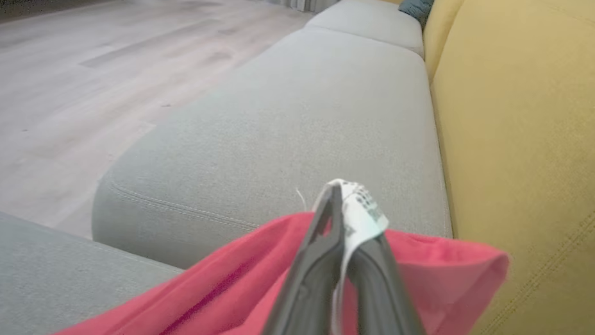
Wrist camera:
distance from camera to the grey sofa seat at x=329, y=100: 710 millimetres
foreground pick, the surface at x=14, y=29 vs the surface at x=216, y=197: The surface at x=216, y=197
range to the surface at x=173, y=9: 2644 millimetres
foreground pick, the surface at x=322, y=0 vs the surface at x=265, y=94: The surface at x=265, y=94
